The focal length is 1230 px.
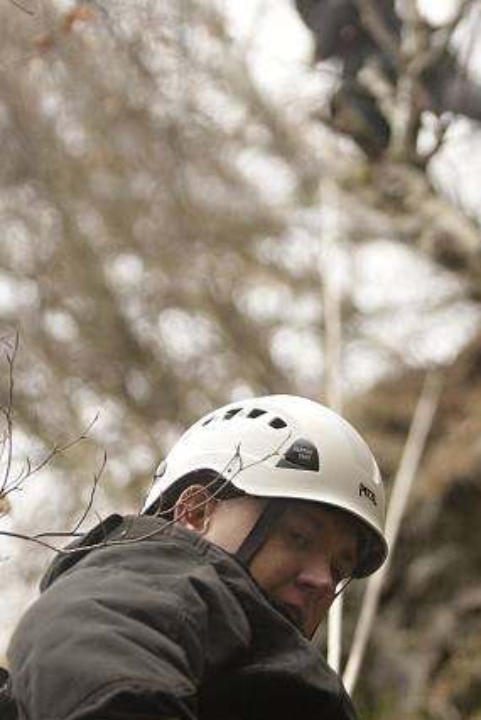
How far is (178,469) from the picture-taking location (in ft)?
11.9

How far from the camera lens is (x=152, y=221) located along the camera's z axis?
13.7 meters

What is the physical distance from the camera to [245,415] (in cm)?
376

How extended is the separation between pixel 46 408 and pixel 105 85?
3.58 meters

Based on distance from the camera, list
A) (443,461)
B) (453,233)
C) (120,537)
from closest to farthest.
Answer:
(120,537)
(453,233)
(443,461)

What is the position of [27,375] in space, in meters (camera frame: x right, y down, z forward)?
(-2.33, 0.16, 13.43)

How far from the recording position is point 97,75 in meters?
13.7

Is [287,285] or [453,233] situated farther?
[287,285]

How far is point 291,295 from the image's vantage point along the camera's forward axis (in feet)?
44.1

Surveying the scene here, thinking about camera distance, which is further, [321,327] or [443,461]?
[321,327]

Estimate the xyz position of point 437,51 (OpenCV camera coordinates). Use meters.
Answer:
(1.31, -2.04, 8.43)

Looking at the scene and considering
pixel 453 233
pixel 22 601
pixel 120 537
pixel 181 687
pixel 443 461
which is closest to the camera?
pixel 181 687

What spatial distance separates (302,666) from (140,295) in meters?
11.2

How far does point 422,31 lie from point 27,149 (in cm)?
655

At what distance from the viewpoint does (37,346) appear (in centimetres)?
1349

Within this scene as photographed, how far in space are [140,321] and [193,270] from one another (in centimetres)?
85

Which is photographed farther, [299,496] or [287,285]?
[287,285]

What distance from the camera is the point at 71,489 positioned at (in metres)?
13.2

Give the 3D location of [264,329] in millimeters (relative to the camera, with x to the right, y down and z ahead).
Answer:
(251, -321, 13286)

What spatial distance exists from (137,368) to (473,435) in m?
4.91

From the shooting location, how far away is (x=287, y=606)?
321cm

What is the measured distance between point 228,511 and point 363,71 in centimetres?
583

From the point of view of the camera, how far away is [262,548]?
10.9 feet
